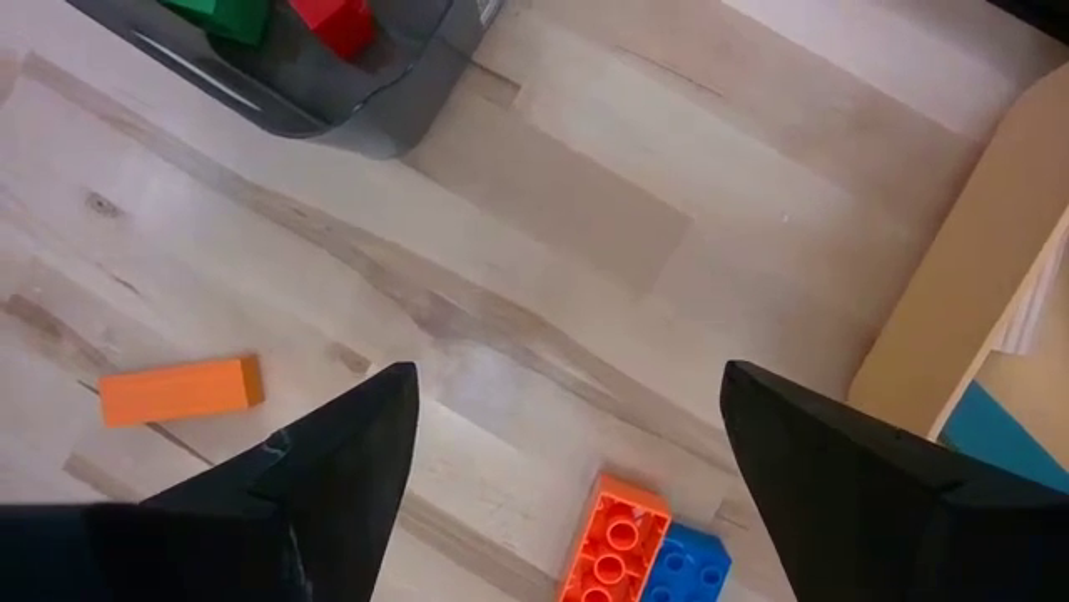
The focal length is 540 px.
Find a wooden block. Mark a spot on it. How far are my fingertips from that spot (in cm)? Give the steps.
Where the fingertips would meet: pixel (585, 392), depth ≈ 10.9 cm
Wooden block: pixel (209, 387), depth ≈ 25.1 cm
Ahead = object depth - fingertip depth = 25.1 - 10.9 = 14.2 cm
Right of the fingertips ≈ -16.1 cm
Down from the fingertips ≈ 2.2 cm
Distance = √(ahead² + right² + down²) = √(14.2² + (-16.1)² + 2.2²) = 21.6 cm
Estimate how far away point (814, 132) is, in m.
0.237
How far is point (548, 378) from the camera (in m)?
0.251
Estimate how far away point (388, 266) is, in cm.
25.4
